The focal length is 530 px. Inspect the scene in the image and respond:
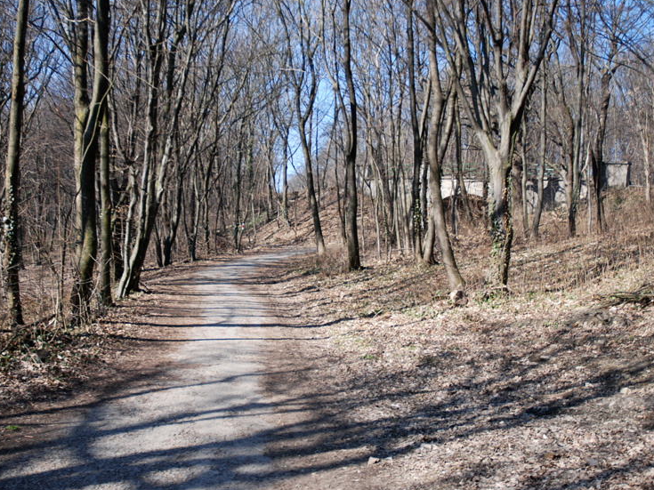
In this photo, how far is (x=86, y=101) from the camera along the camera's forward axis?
11.2 m

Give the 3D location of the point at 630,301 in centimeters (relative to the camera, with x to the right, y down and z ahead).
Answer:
(401, 74, 708)

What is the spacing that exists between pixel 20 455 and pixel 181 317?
7.15 meters

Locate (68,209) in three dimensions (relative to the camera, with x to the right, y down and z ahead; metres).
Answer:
(-19.51, -2.68, 39.85)

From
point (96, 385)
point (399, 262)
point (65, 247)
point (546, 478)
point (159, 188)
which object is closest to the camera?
point (546, 478)

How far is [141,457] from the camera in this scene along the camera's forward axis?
4592 millimetres

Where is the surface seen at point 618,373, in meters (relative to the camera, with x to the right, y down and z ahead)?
(3.02, 1.32, 5.53)

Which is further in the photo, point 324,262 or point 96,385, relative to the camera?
point 324,262

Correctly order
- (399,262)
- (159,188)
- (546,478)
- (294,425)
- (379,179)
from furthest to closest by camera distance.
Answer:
(379,179) → (399,262) → (159,188) → (294,425) → (546,478)

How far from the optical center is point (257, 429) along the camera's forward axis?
5297 mm

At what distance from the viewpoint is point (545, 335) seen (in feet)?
23.9

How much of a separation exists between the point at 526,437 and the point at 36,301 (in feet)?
26.0

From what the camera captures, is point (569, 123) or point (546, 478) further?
point (569, 123)

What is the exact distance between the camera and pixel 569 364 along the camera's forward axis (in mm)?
6168

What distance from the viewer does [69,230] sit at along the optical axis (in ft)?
30.6

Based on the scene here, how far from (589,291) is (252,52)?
74.9 feet

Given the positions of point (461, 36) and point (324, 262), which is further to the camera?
point (324, 262)

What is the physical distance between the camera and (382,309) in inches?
459

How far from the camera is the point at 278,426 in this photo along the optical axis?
212 inches

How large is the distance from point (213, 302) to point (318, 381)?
733cm

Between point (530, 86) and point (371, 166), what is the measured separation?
23.0 meters

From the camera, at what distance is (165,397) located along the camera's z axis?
6245mm

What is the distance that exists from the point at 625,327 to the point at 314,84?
58.3ft
